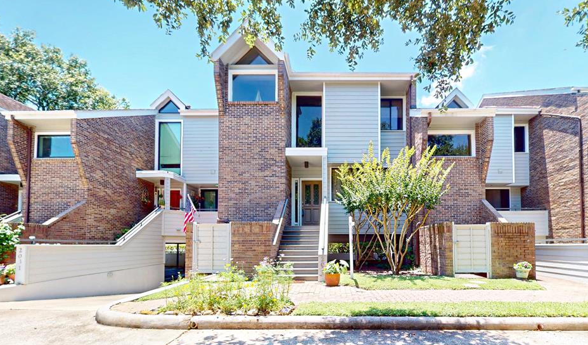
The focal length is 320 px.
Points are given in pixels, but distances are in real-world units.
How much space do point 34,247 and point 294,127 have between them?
977 centimetres

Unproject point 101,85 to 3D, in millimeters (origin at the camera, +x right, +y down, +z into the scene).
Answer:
(-16409, -7428, 27337)

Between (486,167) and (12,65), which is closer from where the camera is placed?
(486,167)

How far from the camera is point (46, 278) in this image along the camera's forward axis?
8.90 m

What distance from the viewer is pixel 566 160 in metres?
13.3

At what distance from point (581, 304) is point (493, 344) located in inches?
116

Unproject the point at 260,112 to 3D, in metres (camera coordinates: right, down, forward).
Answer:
(-1.31, -2.31, 12.24)

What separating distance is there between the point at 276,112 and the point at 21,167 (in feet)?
35.9

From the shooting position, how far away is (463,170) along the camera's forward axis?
12.6 m

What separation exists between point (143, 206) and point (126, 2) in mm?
12596

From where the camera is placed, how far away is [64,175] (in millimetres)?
13270

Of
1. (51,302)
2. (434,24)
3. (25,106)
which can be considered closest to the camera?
(434,24)

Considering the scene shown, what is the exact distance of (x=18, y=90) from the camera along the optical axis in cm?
2230

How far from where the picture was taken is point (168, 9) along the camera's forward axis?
19.2 feet

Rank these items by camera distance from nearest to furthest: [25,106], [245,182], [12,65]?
[245,182], [25,106], [12,65]

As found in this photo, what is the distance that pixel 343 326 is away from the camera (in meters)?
4.67

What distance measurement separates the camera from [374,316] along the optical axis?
4779mm

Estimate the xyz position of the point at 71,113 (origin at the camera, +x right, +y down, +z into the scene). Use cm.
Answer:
(-874, -232, 1257)

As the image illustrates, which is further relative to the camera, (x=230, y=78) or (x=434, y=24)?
(x=230, y=78)

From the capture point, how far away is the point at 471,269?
950 centimetres

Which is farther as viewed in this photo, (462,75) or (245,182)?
(245,182)

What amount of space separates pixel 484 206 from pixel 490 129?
2.97 metres

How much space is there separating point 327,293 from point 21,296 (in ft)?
25.8
